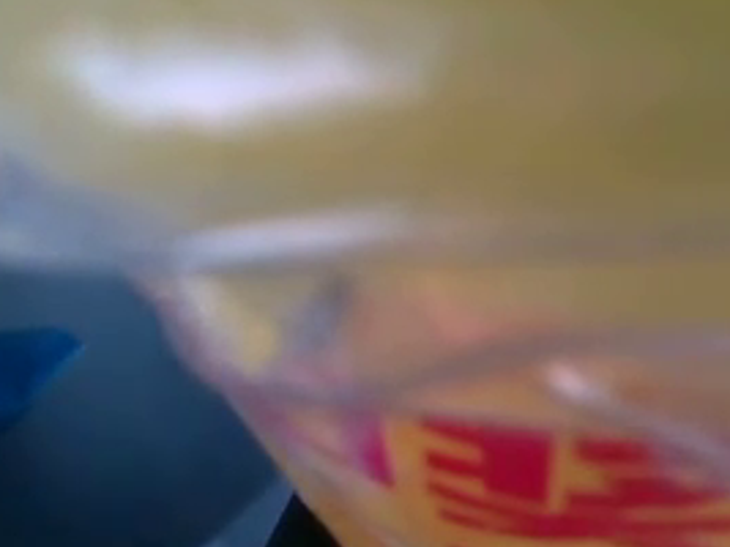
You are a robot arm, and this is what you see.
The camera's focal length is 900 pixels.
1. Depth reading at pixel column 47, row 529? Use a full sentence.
The distance from the camera to pixel column 47, row 529 is 29.0 centimeters.
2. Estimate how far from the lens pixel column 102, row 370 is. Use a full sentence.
The depth of pixel column 102, row 370 is 32.2 centimeters.
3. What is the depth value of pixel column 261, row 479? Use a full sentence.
Measured from the camera, pixel column 261, row 479 is 28.4 centimeters away.
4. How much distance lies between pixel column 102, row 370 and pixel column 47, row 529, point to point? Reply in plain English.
Straight-line distance, pixel column 102, row 370 to pixel column 47, row 529: 5.6 centimeters.
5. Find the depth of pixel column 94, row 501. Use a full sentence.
Pixel column 94, row 501 appears at a camera distance of 29.3 centimeters.
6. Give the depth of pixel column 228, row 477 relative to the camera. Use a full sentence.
The image puts pixel column 228, row 477 at a depth of 28.9 centimeters.
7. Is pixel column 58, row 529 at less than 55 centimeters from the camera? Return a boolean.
True
